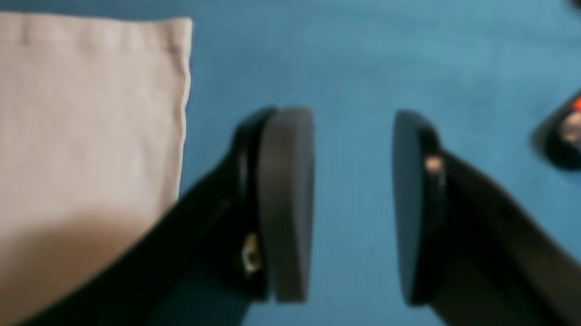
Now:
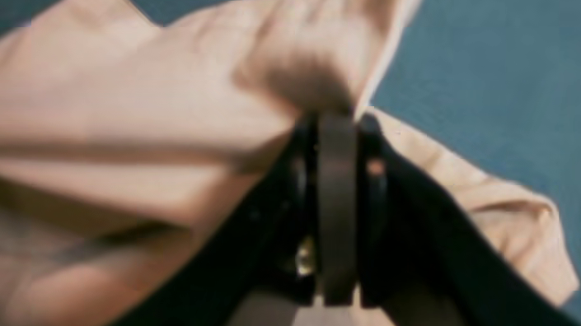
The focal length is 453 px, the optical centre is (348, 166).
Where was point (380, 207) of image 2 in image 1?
on the gripper
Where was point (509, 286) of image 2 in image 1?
on the gripper
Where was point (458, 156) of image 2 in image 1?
out of view
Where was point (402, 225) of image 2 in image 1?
on the gripper
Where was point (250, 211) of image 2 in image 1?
on the gripper
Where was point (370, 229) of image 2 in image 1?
on the gripper
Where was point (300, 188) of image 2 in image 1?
on the gripper
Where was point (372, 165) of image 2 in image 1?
on the gripper
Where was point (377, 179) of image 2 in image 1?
on the gripper
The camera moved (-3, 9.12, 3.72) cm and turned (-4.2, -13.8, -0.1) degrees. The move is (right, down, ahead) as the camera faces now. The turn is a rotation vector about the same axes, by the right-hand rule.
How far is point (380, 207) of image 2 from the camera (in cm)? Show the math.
Match in image 1: it moves with the camera, so can't triangulate
Depth: about 9.3 cm
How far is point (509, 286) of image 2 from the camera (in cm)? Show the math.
Match in image 1: it moves with the camera, so can't triangulate
Depth: about 6.5 cm
